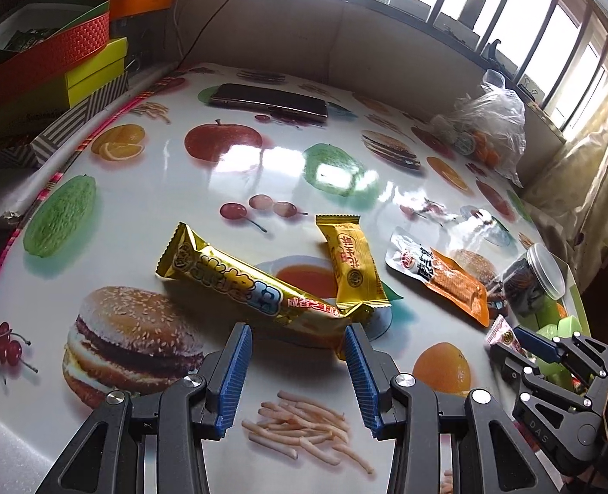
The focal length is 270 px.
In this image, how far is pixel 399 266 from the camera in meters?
0.205

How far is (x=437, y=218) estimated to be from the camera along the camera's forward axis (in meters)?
0.270

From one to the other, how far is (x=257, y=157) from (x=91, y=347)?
215 mm

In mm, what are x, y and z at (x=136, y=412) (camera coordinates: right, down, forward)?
(-53, 51, 59)

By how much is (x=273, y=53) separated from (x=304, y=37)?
0.236ft

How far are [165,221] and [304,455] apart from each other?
0.179 m

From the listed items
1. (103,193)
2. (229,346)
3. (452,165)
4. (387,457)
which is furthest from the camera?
(452,165)

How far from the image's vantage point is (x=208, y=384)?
0.237ft

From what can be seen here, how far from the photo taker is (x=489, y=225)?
1.012ft

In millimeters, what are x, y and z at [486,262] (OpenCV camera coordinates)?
(213, 14, 255)

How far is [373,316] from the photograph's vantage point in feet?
0.570

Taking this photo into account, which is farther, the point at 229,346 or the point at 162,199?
the point at 162,199

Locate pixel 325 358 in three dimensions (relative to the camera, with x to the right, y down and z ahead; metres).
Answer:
(0.013, 0.066, 0.149)

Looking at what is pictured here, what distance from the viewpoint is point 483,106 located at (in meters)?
0.372

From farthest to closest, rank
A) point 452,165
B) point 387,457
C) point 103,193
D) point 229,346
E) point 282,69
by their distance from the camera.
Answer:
point 282,69
point 452,165
point 103,193
point 387,457
point 229,346

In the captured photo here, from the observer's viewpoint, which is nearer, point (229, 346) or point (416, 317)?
point (229, 346)

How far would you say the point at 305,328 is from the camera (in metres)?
0.140

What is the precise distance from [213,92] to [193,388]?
389mm

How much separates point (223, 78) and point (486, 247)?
46.9cm

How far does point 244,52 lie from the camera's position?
42.3 cm

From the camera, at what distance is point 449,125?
432 mm

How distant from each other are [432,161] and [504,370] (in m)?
0.317

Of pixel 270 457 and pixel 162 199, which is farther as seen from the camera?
pixel 162 199
